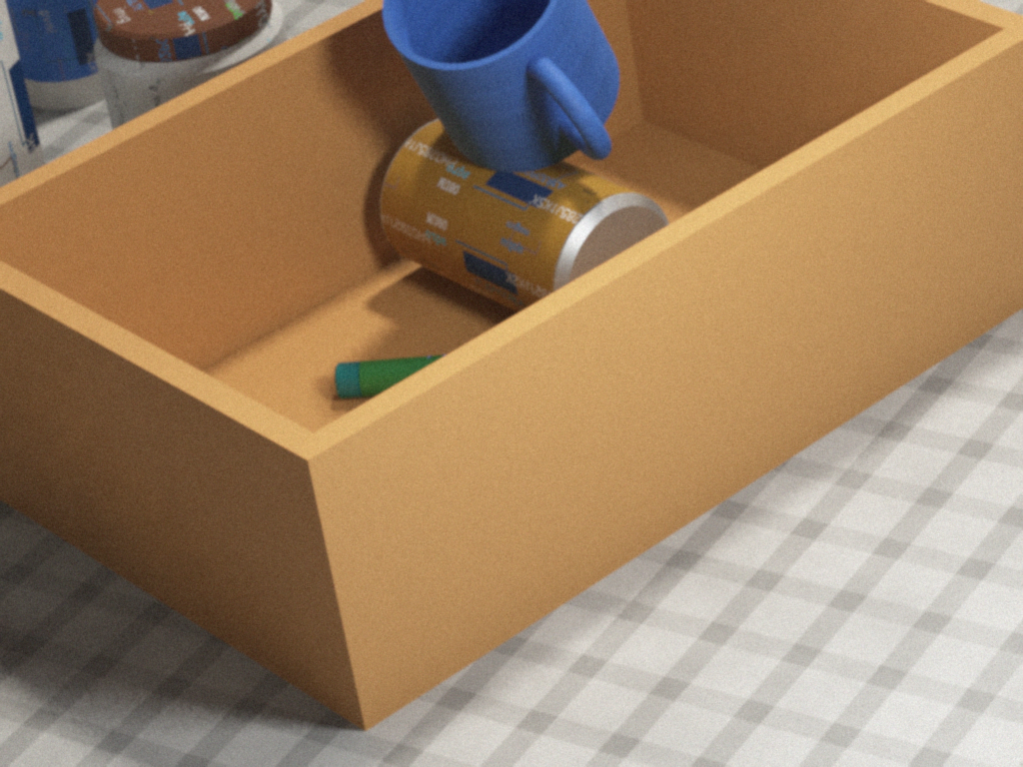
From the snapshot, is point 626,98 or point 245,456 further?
point 626,98

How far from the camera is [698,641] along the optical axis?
1322 millimetres

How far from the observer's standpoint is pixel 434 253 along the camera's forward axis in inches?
59.96

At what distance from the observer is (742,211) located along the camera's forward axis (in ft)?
4.42

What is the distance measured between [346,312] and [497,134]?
12.4cm

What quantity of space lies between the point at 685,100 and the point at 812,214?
0.852ft

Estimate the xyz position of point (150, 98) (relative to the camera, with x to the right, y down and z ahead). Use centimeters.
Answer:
(-16.2, -12.8, 161.3)

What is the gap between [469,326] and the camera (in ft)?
5.01

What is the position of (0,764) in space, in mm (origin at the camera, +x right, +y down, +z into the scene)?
(-188, 140, 1321)

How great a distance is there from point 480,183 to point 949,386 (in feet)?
0.71

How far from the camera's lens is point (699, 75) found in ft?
5.27

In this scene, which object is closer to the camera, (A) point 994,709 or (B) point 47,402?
(A) point 994,709

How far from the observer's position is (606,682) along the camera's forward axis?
1.31m

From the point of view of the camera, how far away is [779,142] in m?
1.58

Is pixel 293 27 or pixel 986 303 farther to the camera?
pixel 293 27

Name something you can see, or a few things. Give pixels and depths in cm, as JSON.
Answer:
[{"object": "mug", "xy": [514, 86], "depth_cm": 144.6}]

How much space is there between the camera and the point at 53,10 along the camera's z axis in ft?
5.67

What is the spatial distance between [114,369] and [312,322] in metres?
0.23
